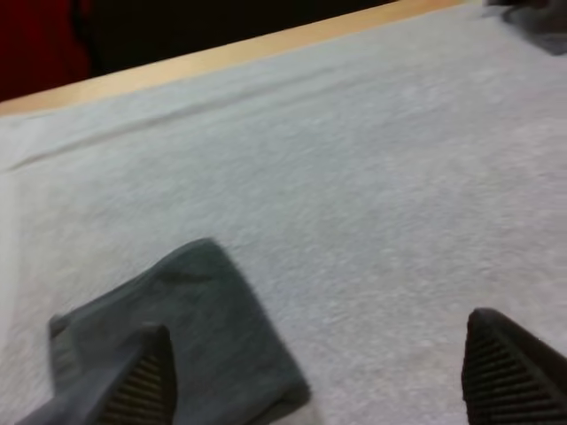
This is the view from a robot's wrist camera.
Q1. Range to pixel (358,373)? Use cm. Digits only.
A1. 33.9

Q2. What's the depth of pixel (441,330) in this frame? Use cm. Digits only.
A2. 35.1

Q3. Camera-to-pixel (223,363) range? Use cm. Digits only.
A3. 33.9

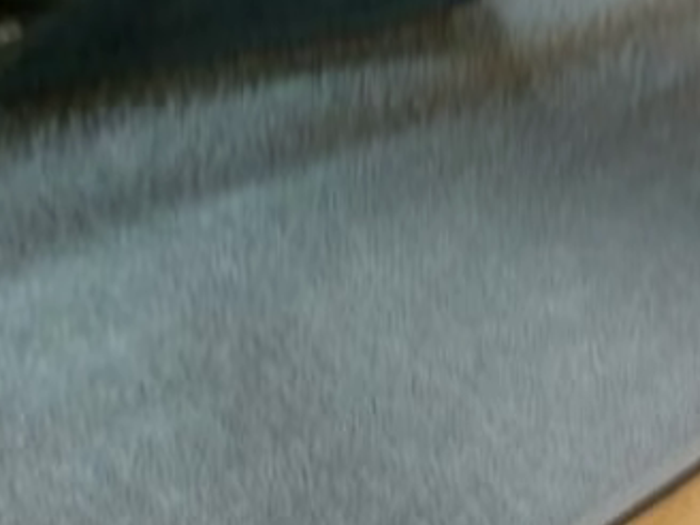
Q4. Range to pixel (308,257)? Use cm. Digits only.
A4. 35.0

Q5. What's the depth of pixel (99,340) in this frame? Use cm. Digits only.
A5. 32.3

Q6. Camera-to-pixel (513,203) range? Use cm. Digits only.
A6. 37.9

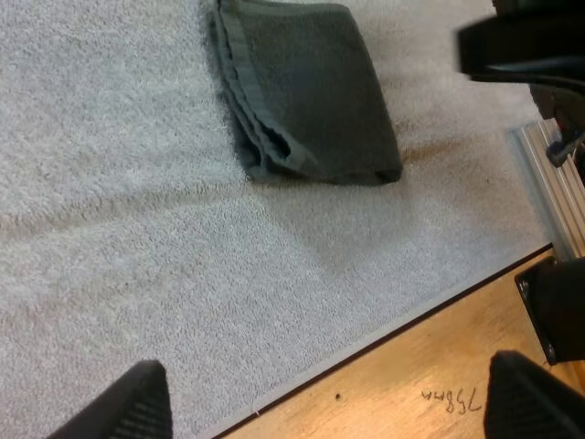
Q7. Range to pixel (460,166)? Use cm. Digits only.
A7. 52.2

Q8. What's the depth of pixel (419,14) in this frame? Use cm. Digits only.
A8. 54.8

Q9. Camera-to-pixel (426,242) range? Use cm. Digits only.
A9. 46.6

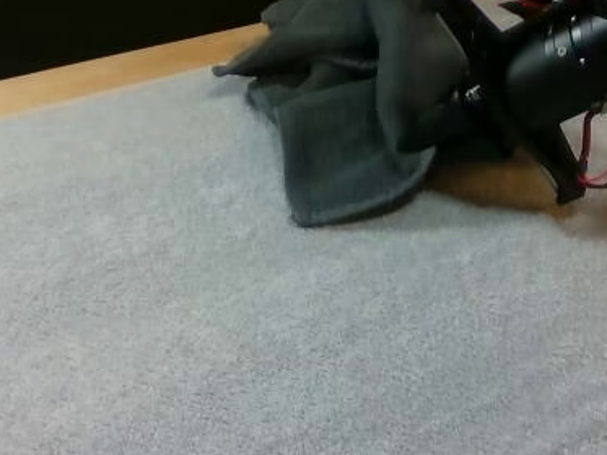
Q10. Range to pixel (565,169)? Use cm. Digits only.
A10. 58.7

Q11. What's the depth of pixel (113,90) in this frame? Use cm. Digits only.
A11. 74.3

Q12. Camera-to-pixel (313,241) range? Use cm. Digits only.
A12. 59.4

